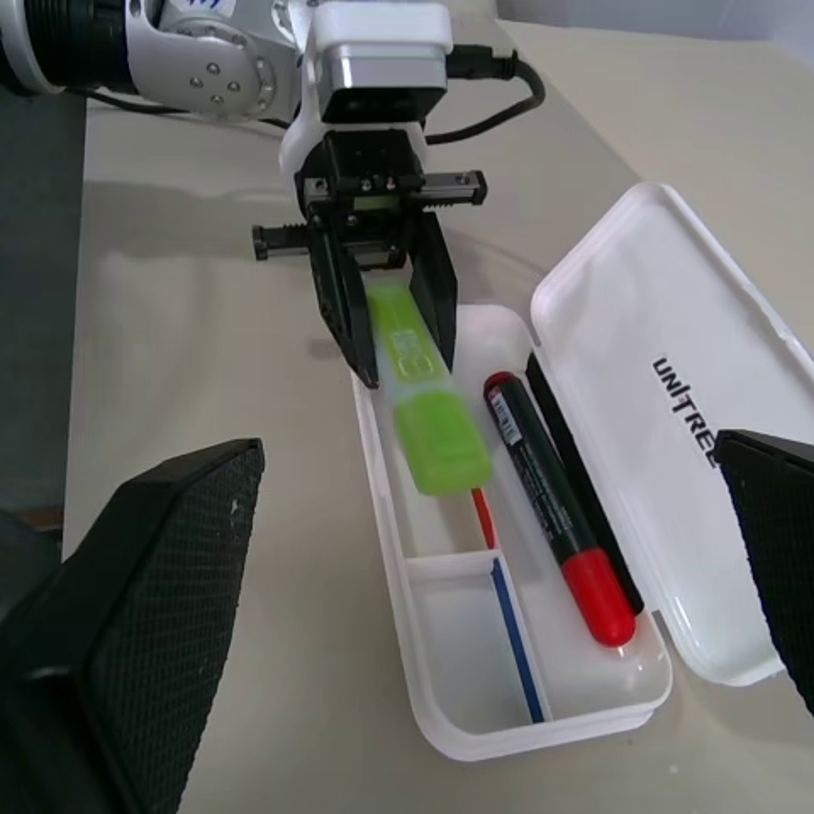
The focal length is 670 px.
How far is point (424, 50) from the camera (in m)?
0.22
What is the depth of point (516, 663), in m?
0.24
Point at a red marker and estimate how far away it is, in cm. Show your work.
Location: (558, 509)
Edges: (490, 378), (626, 644)
Apparent size = sqrt((626 - 490)**2 + (644 - 378)**2) = 299 px
Real size ~ 12.8 cm
Depth = focal length * real size / apparent size = 670 * 12.8 / 299 = 28.7 cm
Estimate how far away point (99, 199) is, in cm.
37.4
